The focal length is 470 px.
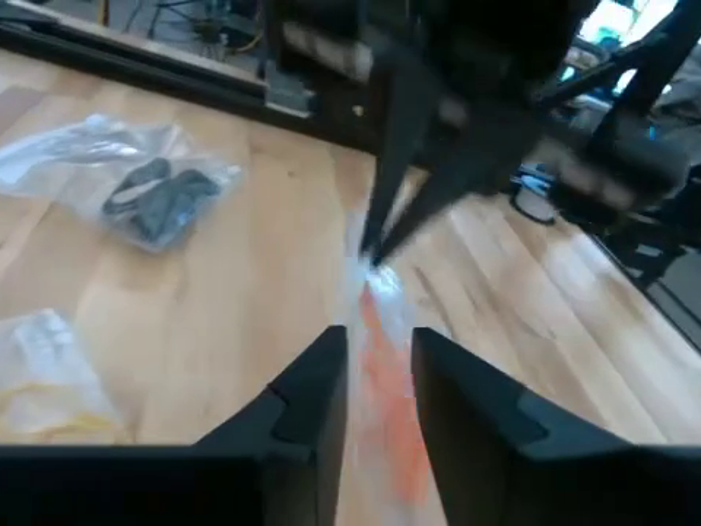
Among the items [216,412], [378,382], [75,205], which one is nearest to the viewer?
[216,412]

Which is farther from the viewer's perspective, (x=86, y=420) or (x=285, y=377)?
(x=86, y=420)

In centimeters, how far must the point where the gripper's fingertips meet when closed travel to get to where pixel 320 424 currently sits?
4.9

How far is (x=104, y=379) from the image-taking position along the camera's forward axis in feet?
0.723

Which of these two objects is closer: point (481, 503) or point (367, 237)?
point (481, 503)

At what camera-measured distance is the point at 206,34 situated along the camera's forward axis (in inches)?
129.33

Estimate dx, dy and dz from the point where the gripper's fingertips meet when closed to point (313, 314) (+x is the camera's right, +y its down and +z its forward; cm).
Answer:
(-3.2, 1.4, 20.5)

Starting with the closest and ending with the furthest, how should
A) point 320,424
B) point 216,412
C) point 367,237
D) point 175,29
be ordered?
point 320,424
point 367,237
point 216,412
point 175,29

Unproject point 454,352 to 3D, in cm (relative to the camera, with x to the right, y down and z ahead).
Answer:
(2.0, 1.7, 8.9)

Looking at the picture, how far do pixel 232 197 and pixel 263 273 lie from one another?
97 millimetres

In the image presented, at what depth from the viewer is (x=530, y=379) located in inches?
13.55

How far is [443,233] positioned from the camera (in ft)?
1.606

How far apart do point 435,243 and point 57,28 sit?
1.551 ft

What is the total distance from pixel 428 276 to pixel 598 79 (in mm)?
370

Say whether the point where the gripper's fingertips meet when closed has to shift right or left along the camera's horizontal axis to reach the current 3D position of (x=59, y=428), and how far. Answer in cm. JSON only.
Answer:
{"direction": "left", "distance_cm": 13.0}

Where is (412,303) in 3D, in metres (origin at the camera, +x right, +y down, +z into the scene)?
(0.048, 0.031, 0.368)

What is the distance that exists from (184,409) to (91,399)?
4.1 centimetres

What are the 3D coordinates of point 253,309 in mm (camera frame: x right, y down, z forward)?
(-62, 29, 298)

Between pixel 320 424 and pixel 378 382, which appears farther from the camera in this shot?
pixel 378 382

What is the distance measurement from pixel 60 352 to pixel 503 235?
0.451 metres

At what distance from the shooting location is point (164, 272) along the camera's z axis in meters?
0.296

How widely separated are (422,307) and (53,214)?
266 millimetres

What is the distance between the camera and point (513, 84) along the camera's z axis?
197 mm

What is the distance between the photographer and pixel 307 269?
35.2 cm

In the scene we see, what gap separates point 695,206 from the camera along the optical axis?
73.9 cm

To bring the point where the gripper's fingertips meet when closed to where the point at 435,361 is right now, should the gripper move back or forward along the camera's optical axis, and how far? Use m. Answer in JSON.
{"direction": "back", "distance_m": 0.025}

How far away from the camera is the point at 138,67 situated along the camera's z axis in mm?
507
